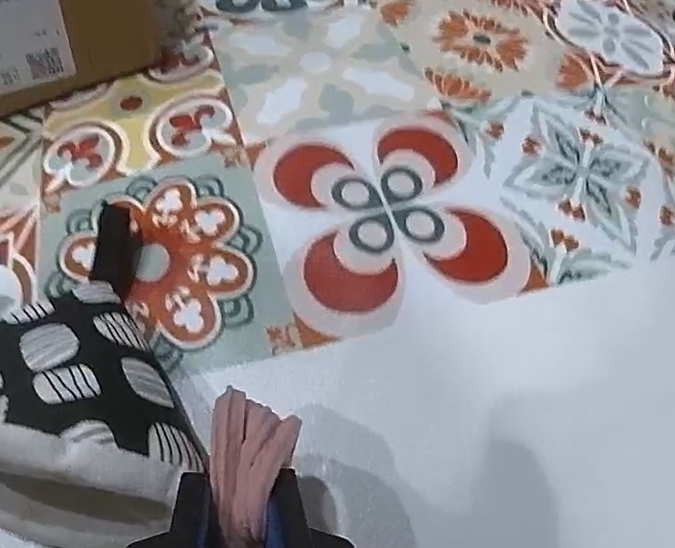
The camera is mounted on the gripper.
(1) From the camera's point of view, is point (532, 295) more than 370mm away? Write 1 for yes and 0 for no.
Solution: 0
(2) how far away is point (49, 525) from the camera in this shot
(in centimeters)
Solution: 14
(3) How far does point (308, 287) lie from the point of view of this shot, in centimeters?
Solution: 20
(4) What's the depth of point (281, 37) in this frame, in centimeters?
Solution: 29
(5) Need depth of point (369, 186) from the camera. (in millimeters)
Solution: 230
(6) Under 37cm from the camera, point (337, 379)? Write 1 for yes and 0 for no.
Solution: 1
